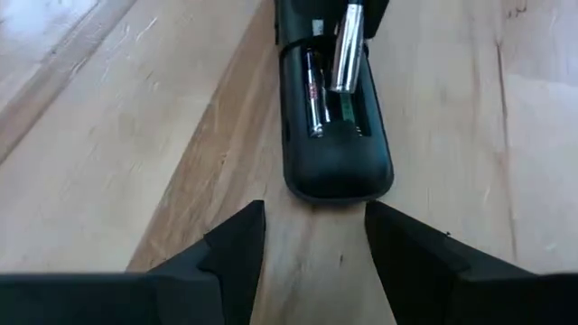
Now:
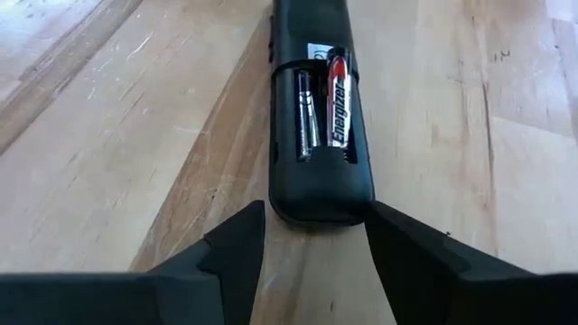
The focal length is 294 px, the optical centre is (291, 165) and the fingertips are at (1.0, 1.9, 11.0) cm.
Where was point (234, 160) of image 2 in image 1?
[243, 124]
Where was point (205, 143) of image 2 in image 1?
[214, 113]
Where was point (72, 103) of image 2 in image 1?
[88, 82]
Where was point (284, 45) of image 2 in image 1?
[289, 23]
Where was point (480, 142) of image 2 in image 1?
[493, 98]
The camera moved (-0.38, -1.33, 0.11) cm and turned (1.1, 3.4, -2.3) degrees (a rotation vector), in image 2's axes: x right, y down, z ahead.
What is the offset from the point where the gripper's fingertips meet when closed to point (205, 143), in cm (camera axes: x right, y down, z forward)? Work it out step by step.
Same point in image 1: (214, 113)
Lens distortion: small
With the camera's turn undone = (214, 113) rotated by (-1.1, -3.4, 2.3) degrees = (197, 115)
Disparity in y = 115 - 143 = -28 px
Pixels from centre = 115 - 165 = -50 px
Depth = (focal length · move down - pixels from centre · move ahead) / disparity = (294 · (-1.33) - (-50) · 0.11) / (-28) = (-391.02 - (-5.5)) / (-28) = -385.52 / (-28) = 13.8 cm
Right of the camera = (x - centre x) · depth / focal length = (205 - 291) · 13.8 / 294 = -4.0 cm
Down from the camera = (y - centre y) · depth / focal length = (143 - 165) · 13.8 / 294 = -1.0 cm
Offset = (right, down, depth) - fingertips = (-4.0, -1.0, 13.8) - (1.0, 1.9, 11.0) = (-5.0, -2.9, 2.8) cm
Between the fingers? no
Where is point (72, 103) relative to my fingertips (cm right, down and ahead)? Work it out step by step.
Same point in image 1: (88, 82)
Lens distortion: small
With the camera's turn undone = (88, 82) rotated by (-1.1, -3.4, 2.3) degrees = (66, 76)
Disparity in y = 76 - 103 = -27 px
Pixels from centre = 76 - 165 = -89 px
Depth = (focal length · move down - pixels from centre · move ahead) / disparity = (294 · (-1.33) - (-89) · 0.11) / (-27) = (-391.02 - (-9.79)) / (-27) = -381.23 / (-27) = 14.1 cm
Right of the camera ≈ -10.7 cm
Down from the camera ≈ -3.0 cm
Offset = (right, down, depth) - fingertips = (-10.7, -3.0, 14.1) - (1.0, 1.9, 11.0) = (-11.7, -4.9, 3.1) cm
Between the fingers? no
